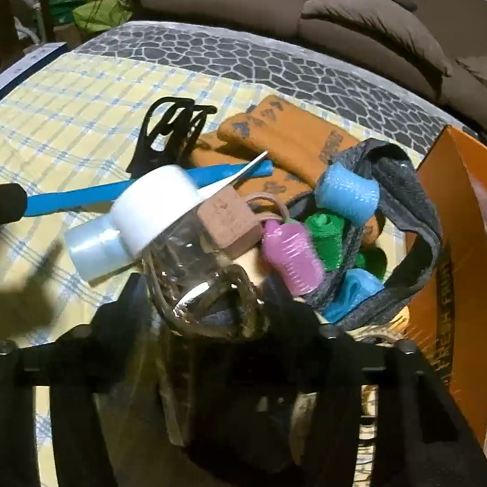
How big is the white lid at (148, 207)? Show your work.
Actual size ≈ 4.1 cm
Edges: (120, 231), (187, 175)
Size in the image = √((187 − 120)² + (231 − 175)²) = 87 px
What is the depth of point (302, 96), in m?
0.305
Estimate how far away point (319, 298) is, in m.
0.121
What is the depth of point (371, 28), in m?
0.592
